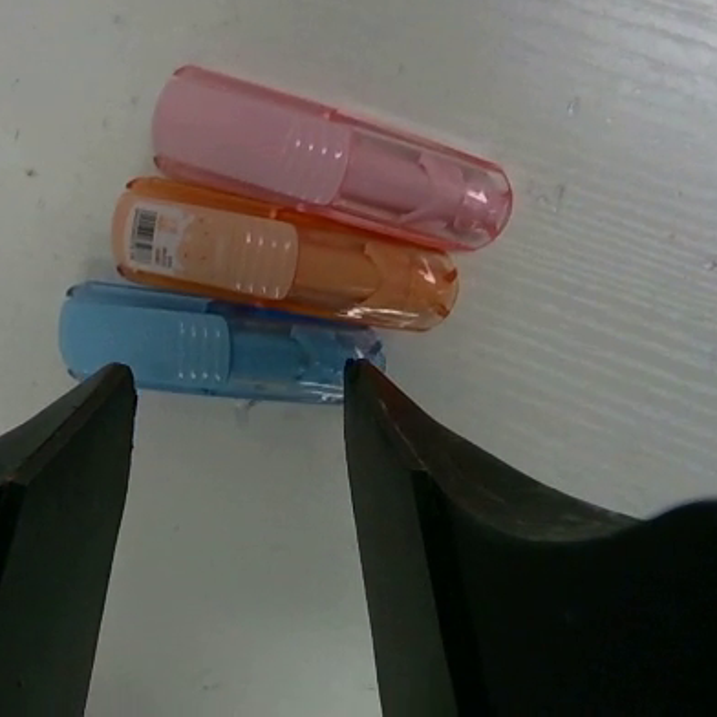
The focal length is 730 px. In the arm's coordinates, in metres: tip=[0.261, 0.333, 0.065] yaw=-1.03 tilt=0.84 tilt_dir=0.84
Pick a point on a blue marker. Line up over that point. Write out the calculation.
Blue marker: at (183, 342)
Going straight down, the gripper lands at: (278, 353)
Gap right in the picture ≈ -0.025 m
Gap up in the picture ≈ 0.002 m
Picture right, in the arm's axes = (cos(yaw), sin(yaw)) = (cos(-1.03), sin(-1.03)) = (0.515, -0.857)
Picture up, in the arm's axes = (-sin(yaw), cos(yaw)) = (0.857, 0.515)
Move = gap right · picture right + gap up · picture up = -0.025 · (0.515, -0.857) + 0.002 · (0.857, 0.515) = (-0.011, 0.022) m
Target = tip + move = (0.261, 0.333) + (-0.011, 0.022) = (0.250, 0.355) m
Distance to move = √((-0.011)² + 0.022²) = 0.025 m
Lined up to begin with (within 0.02 m)? 0.025 ≥ 0.02, so no
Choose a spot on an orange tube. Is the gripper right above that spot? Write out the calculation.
Orange tube: at (183, 236)
Going straight down, the gripper lands at: (278, 353)
Gap right in the picture ≈ -0.022 m
Gap up in the picture ≈ 0.029 m
Picture right, in the arm's axes = (cos(yaw), sin(yaw)) = (cos(-1.03), sin(-1.03)) = (0.515, -0.857)
Picture up, in the arm's axes = (-sin(yaw), cos(yaw)) = (0.857, 0.515)
Move = gap right · picture right + gap up · picture up = -0.022 · (0.515, -0.857) + 0.029 · (0.857, 0.515) = (0.014, 0.034) m
Target = tip + move = (0.261, 0.333) + (0.014, 0.034) = (0.275, 0.367) m
Distance to move = √(0.014² + 0.034²) = 0.037 m
Lined up (within 0.02 m)? 0.037 ≥ 0.02, so no
